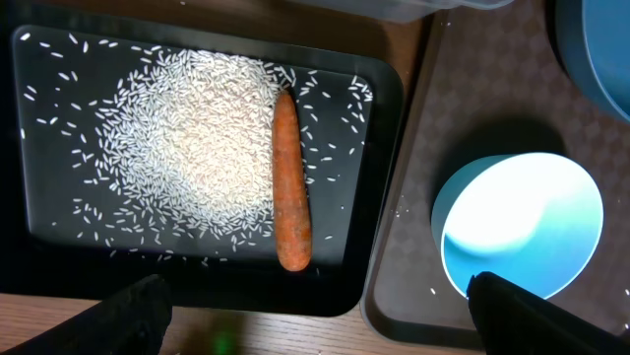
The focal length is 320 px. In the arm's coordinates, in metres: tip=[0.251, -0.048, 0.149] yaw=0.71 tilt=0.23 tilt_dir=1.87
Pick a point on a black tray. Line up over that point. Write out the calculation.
Black tray: pixel (49, 267)
Going straight down, the gripper lands at: (298, 178)
Gap right in the picture ~ -0.190 m
Gap up in the picture ~ -0.073 m
Picture right, in the arm's axes = (cos(yaw), sin(yaw)) = (cos(0.71), sin(0.71)) = (0.758, 0.652)
Picture up, in the arm's axes = (-sin(yaw), cos(yaw)) = (-0.652, 0.758)
Move = gap right * picture right + gap up * picture up = -0.190 * (0.758, 0.652) + (-0.073) * (-0.652, 0.758) = (-0.096, -0.179) m
New position = tip + move = (0.251, -0.048) + (-0.096, -0.179) = (0.155, -0.227) m
Length of the move = sqrt((-0.096)**2 + (-0.179)**2) = 0.203 m
Lined up to begin with (within 0.02 m)? 0.203 >= 0.02, so no
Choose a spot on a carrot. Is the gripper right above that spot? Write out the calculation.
Carrot: pixel (291, 218)
Going straight down, the gripper lands at: (298, 178)
Gap right in the picture ~ -0.005 m
Gap up in the picture ~ -0.029 m
Picture right, in the arm's axes = (cos(yaw), sin(yaw)) = (cos(0.71), sin(0.71)) = (0.758, 0.652)
Picture up, in the arm's axes = (-sin(yaw), cos(yaw)) = (-0.652, 0.758)
Move = gap right * picture right + gap up * picture up = -0.005 * (0.758, 0.652) + (-0.029) * (-0.652, 0.758) = (0.015, -0.025) m
New position = tip + move = (0.251, -0.048) + (0.015, -0.025) = (0.266, -0.073) m
Length of the move = sqrt(0.015**2 + (-0.025)**2) = 0.029 m
Lined up (within 0.02 m)? 0.029 >= 0.02, so no
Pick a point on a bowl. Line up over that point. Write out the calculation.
Bowl: pixel (517, 217)
Going straight down, the gripper lands at: (298, 178)
Gap right in the picture ~ 0.185 m
Gap up in the picture ~ -0.040 m
Picture right, in the arm's axes = (cos(yaw), sin(yaw)) = (cos(0.71), sin(0.71)) = (0.758, 0.652)
Picture up, in the arm's axes = (-sin(yaw), cos(yaw)) = (-0.652, 0.758)
Move = gap right * picture right + gap up * picture up = 0.185 * (0.758, 0.652) + (-0.040) * (-0.652, 0.758) = (0.166, 0.090) m
New position = tip + move = (0.251, -0.048) + (0.166, 0.090) = (0.417, 0.042) m
Length of the move = sqrt(0.166**2 + 0.090**2) = 0.189 m
Lined up to begin with (within 0.02 m)? 0.189 >= 0.02, so no
